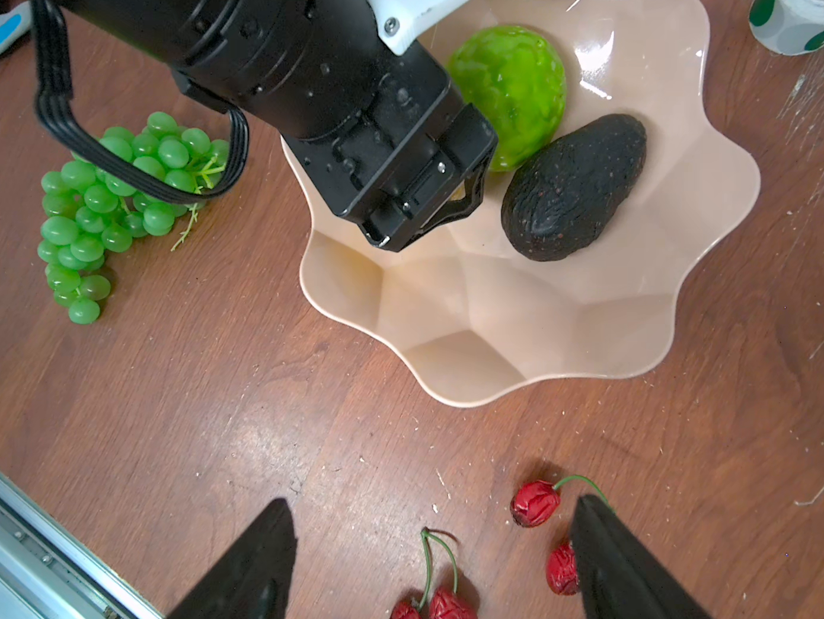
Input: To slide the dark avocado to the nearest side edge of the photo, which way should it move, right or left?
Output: right
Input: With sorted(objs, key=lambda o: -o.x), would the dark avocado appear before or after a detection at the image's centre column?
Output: before
